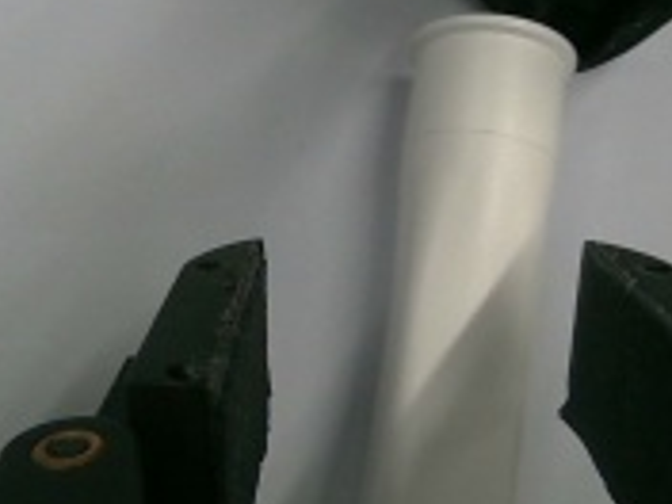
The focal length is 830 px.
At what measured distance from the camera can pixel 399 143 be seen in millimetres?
147

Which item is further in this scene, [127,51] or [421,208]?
[127,51]

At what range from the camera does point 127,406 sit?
71 mm

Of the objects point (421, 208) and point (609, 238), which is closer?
point (421, 208)

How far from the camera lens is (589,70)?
0.501 ft

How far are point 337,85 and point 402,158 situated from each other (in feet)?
0.075

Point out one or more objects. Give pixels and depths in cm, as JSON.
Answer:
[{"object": "tube", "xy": [460, 349], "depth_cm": 11.8}]

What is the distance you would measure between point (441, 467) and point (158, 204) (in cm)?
6.4

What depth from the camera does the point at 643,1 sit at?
0.129 metres

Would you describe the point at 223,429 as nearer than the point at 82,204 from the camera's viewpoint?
Yes

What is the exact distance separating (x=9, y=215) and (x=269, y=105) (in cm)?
4.8

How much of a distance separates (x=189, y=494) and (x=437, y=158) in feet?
0.232

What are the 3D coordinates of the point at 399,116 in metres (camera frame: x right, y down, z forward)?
(0.011, -0.024, 0.148)

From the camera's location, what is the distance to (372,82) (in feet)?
0.489

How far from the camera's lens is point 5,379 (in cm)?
13.3

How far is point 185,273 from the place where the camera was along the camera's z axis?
0.092 m

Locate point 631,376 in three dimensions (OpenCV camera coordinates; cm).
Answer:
(3.1, 1.3, 8.7)

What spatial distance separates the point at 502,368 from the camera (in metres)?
0.119
